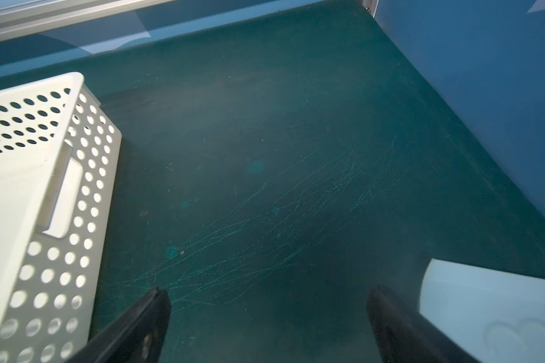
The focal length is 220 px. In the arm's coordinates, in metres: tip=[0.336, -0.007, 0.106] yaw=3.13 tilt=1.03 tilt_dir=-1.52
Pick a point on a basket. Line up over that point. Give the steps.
Basket: at (38, 139)
Going straight down, the gripper lands at: (277, 316)
Offset right in the image ≈ -0.303 m
Offset up in the image ≈ 0.182 m
Image right, in the arm's axes = (cos(yaw), sin(yaw)) = (cos(3.13), sin(3.13)) = (-1.000, 0.012)
Image up, in the arm's axes = (-sin(yaw), cos(yaw)) = (-0.012, -1.000)
Move = offset right × image right + offset up × image up = -0.303 × (-1.000, 0.012) + 0.182 × (-0.012, -1.000) = (0.301, -0.186) m
New position = tip + move = (0.336, -0.007) + (0.301, -0.186) = (0.637, -0.193) m
Distance to move = √(0.301² + (-0.186)²) = 0.354 m
Lined up to begin with (within 0.02 m)? 0.354 ≥ 0.02, so no
